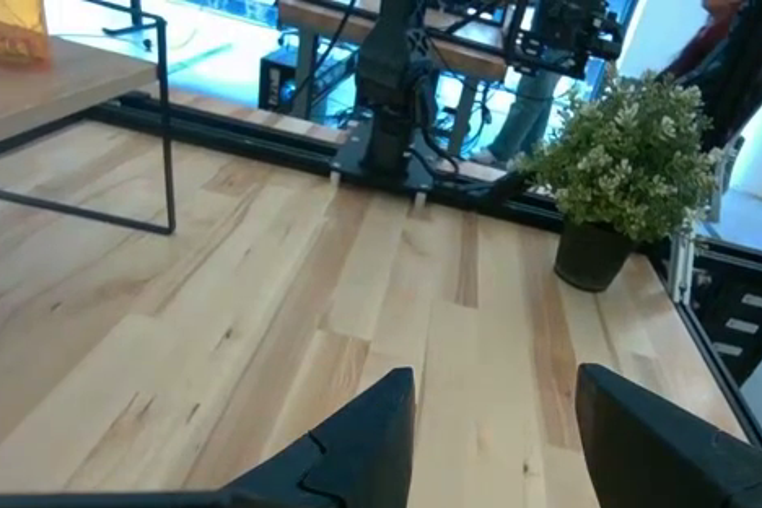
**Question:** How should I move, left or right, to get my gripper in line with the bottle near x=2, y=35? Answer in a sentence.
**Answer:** With the gripper as reference, the bottle near x=2, y=35 sits to the left.

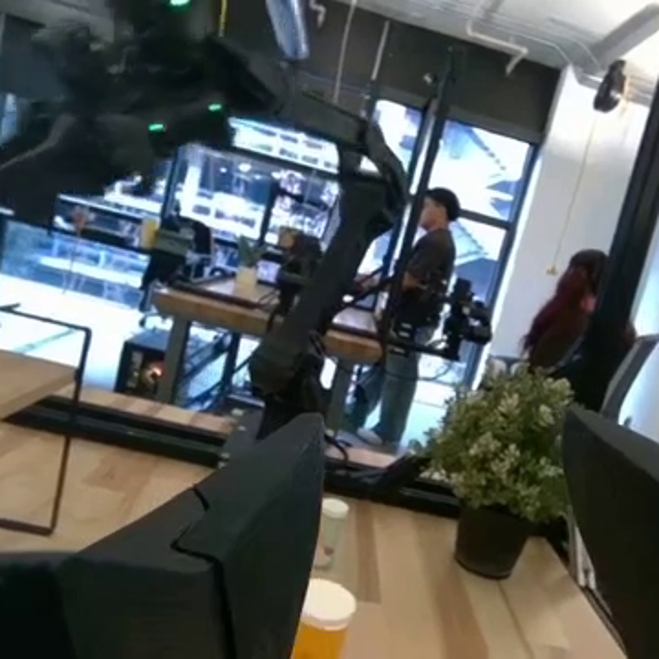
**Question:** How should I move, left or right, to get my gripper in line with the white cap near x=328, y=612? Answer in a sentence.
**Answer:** With the gripper as reference, the white cap near x=328, y=612 sits to the left.

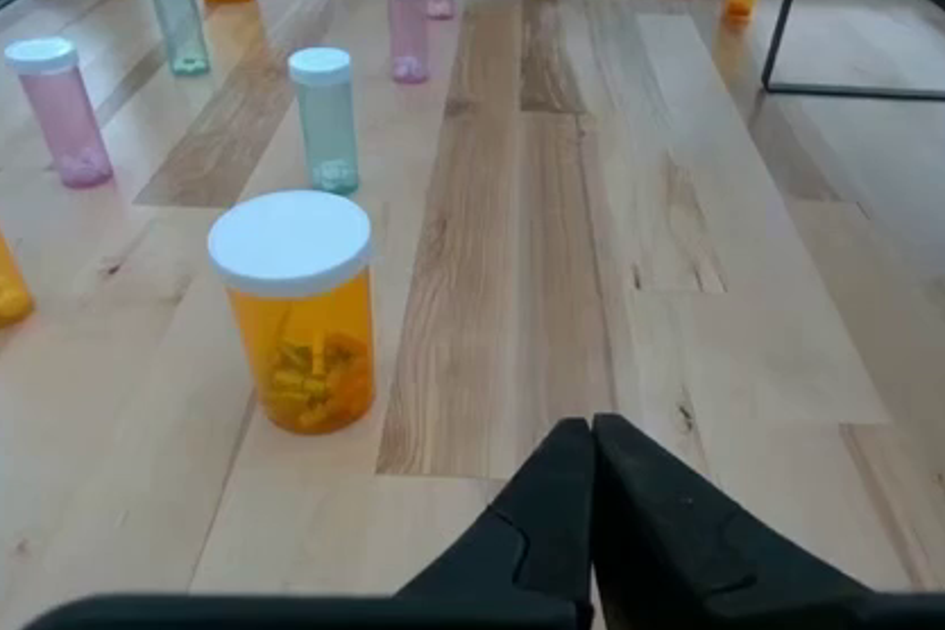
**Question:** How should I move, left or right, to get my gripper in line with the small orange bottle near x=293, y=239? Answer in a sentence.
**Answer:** With the gripper as reference, the small orange bottle near x=293, y=239 sits to the left.

